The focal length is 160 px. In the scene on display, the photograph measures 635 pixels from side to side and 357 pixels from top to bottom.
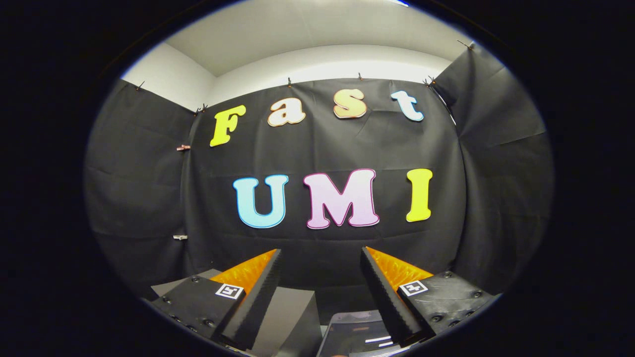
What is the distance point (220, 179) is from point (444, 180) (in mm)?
1358

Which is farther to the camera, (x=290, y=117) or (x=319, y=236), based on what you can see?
(x=290, y=117)

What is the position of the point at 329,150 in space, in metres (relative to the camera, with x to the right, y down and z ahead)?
(0.040, -0.213, 0.848)

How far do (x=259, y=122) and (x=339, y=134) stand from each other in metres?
0.52

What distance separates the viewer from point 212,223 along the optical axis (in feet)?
2.81

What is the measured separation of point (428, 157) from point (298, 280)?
1103 millimetres

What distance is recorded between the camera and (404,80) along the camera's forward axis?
0.89m

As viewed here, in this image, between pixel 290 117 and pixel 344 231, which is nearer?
pixel 344 231

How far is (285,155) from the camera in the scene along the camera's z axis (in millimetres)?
869

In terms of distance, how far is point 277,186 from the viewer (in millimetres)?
850

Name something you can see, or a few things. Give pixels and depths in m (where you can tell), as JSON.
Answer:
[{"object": "washing machine", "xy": [359, 332]}, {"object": "grey table", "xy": [290, 317]}, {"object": "black cloth wall", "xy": [327, 144], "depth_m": 0.854}]

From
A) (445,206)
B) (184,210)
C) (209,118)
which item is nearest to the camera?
(445,206)

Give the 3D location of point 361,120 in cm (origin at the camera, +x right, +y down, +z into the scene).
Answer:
(23.3, -43.0, 85.5)

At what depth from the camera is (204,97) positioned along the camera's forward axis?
3.496 feet

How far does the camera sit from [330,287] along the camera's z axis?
742 mm

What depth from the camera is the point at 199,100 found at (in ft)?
3.35

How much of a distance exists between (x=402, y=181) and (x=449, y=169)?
362 mm

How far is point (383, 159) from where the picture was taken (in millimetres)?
809
